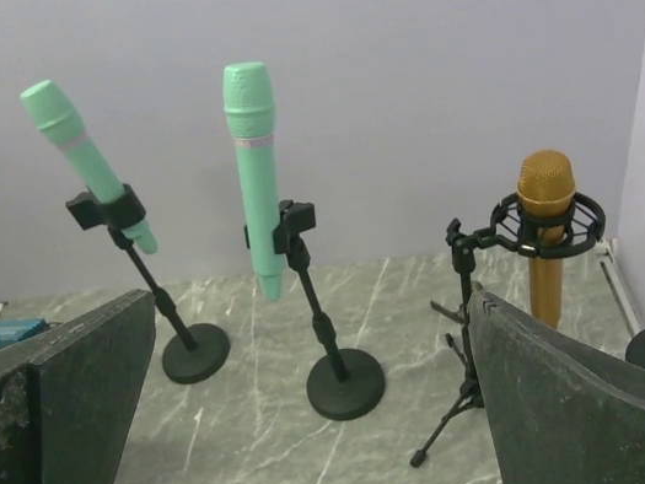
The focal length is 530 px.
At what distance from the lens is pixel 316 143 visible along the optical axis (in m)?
0.79

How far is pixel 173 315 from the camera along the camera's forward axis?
31.11 inches

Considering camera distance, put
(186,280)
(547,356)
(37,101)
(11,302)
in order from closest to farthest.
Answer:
(547,356) → (37,101) → (186,280) → (11,302)

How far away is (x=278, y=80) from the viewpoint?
727 mm

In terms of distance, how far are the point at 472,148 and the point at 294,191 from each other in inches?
11.03

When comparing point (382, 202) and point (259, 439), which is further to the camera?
point (382, 202)

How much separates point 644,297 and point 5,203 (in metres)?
1.04

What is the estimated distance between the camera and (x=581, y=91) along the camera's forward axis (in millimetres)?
687

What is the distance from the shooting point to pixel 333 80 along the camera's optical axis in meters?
0.72

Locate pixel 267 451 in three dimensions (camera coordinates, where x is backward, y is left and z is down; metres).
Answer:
(-0.707, 0.073, 0.275)

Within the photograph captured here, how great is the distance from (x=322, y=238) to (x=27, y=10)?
0.54 meters

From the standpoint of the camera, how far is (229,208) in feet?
2.92

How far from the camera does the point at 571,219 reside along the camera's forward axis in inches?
18.69

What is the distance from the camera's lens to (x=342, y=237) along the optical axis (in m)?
0.90

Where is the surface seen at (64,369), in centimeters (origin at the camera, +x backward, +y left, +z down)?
(-10.0, 4.8, 2.4)

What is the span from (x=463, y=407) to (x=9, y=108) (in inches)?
30.80

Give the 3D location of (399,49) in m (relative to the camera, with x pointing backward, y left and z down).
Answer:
(-0.679, -0.100, -0.248)

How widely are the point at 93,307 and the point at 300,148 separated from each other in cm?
52.7

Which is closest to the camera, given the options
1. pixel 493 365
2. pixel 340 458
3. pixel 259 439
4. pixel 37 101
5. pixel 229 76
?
pixel 493 365

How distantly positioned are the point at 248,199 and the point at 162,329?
505 mm

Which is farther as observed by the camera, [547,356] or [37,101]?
[37,101]

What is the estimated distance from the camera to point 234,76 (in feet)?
1.47
